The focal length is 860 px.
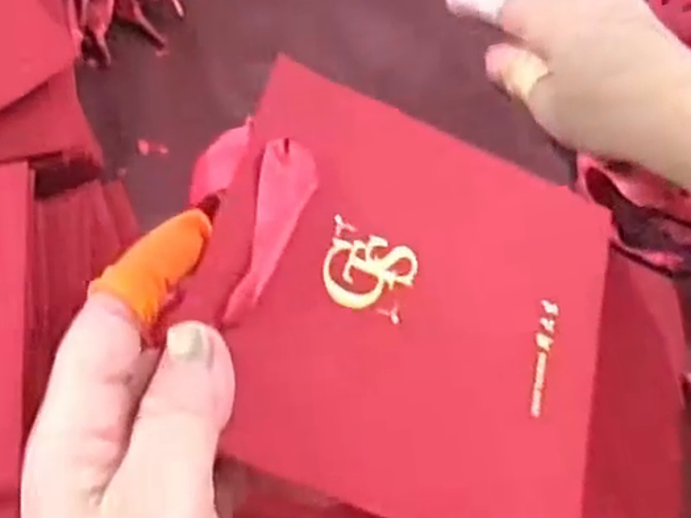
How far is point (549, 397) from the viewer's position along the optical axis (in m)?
0.29

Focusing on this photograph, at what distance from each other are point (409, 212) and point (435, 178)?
0.064ft

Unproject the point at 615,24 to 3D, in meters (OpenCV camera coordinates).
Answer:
(0.116, -0.101, 0.374)

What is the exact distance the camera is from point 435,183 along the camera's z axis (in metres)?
0.30

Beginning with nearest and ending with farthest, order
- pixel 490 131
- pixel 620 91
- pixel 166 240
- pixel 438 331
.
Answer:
pixel 166 240 < pixel 438 331 < pixel 620 91 < pixel 490 131

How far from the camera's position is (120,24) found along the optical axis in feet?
1.62

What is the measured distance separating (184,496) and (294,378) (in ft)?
0.19

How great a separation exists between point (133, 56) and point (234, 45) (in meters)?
0.06

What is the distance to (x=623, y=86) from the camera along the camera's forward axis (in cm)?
36.2

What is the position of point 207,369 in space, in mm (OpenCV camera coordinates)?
(-38, 30, 234)

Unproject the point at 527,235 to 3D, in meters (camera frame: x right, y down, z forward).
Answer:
(0.064, -0.009, 0.309)

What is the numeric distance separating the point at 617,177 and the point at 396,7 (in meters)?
0.16

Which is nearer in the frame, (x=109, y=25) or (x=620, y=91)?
(x=620, y=91)

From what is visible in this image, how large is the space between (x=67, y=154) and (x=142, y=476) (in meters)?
0.23

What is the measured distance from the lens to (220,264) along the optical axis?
0.26 meters

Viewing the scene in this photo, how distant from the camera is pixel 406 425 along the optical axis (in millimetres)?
270

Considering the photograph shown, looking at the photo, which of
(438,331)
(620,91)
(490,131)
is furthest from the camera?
(490,131)

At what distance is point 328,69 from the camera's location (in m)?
0.49

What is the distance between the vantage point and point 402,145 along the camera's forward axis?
30.6 centimetres

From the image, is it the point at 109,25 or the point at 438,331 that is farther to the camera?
the point at 109,25

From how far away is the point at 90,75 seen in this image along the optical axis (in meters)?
0.47

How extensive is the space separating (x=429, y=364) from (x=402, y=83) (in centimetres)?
24.3

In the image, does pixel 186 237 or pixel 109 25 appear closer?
pixel 186 237
